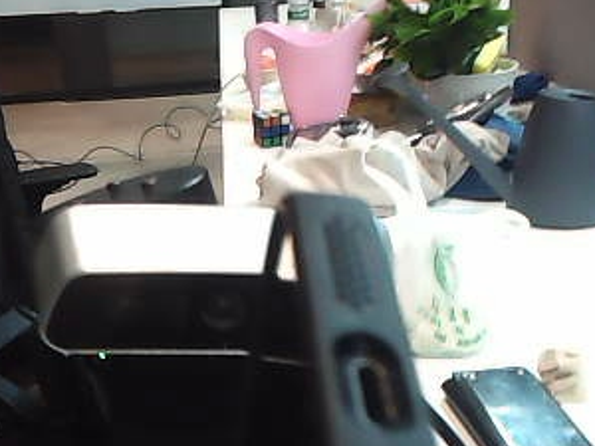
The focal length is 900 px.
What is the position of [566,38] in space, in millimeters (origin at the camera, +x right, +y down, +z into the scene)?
(534, -364, 1880)

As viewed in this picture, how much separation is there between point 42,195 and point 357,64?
0.796 meters

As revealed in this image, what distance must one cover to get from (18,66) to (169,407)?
4.886m

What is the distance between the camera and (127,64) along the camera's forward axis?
486.0cm

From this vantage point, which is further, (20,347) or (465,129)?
(465,129)

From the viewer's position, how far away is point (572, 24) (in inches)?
72.85

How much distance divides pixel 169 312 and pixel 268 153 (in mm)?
1500

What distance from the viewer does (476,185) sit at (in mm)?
1376

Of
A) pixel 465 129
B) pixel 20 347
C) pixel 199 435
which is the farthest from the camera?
pixel 465 129

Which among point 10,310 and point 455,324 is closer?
point 10,310

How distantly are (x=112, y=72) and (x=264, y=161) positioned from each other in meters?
3.439

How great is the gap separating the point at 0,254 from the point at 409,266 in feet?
2.746

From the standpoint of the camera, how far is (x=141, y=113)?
4.948 m

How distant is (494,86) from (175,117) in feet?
11.196

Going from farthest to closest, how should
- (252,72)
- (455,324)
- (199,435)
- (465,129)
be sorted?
(252,72)
(465,129)
(455,324)
(199,435)

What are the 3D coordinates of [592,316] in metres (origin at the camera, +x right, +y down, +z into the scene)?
(0.321, 0.103, 0.999)

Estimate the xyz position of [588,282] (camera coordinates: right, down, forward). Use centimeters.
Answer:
(34.2, 7.2, 108.4)

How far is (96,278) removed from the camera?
17.6 cm

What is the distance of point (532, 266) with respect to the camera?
113.6 cm

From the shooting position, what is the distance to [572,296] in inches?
41.35

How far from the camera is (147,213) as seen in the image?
0.591 feet

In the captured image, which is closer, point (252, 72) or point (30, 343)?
point (30, 343)

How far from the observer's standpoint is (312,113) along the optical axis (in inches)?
66.61
